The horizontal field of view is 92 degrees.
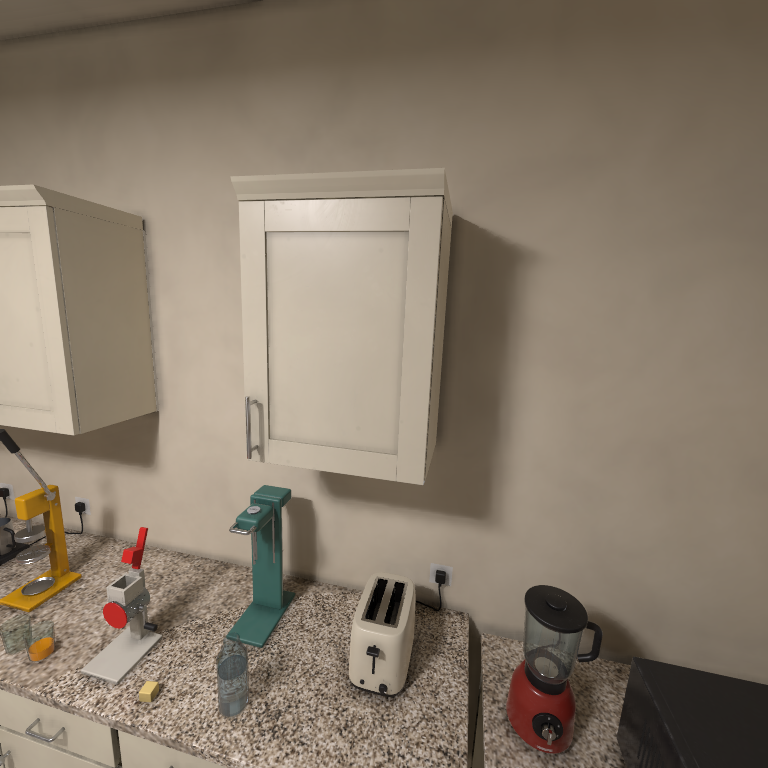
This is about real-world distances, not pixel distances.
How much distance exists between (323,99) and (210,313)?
0.79m

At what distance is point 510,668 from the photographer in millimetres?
1169

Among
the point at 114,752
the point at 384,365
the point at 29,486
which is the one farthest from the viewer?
the point at 29,486

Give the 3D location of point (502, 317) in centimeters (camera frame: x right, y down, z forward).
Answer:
(36.0, -20.2, 112.9)

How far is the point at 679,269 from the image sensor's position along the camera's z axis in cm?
100.5

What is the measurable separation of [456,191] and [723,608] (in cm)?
149.7

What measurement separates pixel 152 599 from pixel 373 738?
903 mm

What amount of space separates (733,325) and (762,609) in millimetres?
858

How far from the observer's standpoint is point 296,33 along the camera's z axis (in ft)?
3.67

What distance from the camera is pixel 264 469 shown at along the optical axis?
141.9 cm

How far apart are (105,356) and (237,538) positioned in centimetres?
83.6

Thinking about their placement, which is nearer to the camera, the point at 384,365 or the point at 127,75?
the point at 384,365

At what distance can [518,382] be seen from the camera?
45.36 inches

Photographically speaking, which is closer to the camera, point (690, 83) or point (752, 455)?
point (690, 83)

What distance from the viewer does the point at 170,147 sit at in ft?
4.18

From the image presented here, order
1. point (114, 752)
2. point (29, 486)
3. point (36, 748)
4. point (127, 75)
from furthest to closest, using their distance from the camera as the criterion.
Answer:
point (29, 486), point (127, 75), point (36, 748), point (114, 752)

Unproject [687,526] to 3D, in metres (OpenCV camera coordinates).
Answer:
(0.910, 0.427, 1.115)

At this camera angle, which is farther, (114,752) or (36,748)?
(36,748)

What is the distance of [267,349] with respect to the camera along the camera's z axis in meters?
0.96

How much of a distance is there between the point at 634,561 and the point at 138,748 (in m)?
1.50

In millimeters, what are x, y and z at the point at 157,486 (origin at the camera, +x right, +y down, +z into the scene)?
(-946, 428, 1554)

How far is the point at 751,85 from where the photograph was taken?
90.6 cm

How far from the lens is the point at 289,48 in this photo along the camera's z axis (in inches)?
44.51
